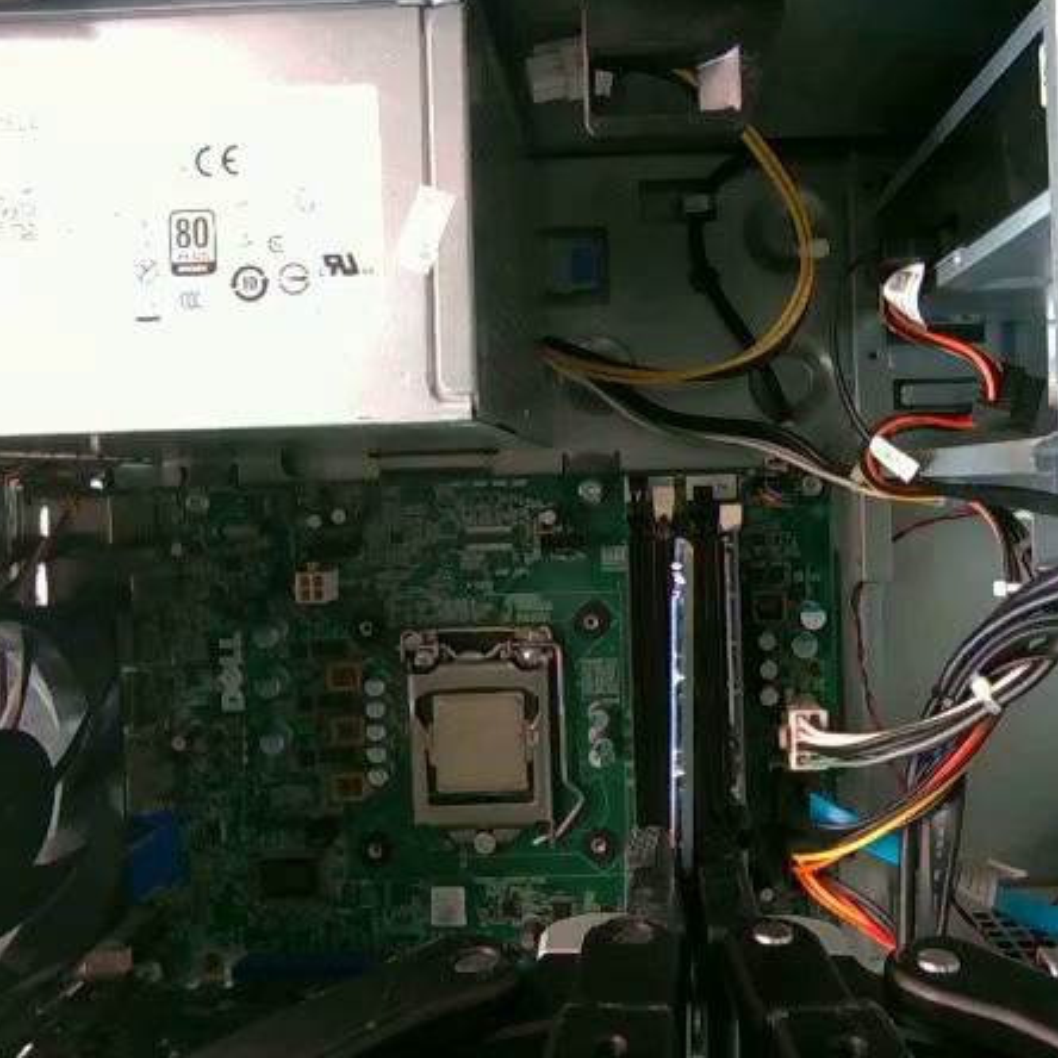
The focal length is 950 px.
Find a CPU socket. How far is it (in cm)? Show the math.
Position in the image: (477, 682)
Endpoints: (481, 627), (481, 828)
Span in pixels = 828 - 627 = 201 px
True span ~ 6.6 cm
Distance from the camera = focal length * true span / span in pixels = 950 * 6.6 / 201 = 31.2 cm
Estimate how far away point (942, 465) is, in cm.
23.3
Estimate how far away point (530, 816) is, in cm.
30.9
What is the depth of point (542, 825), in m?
0.313
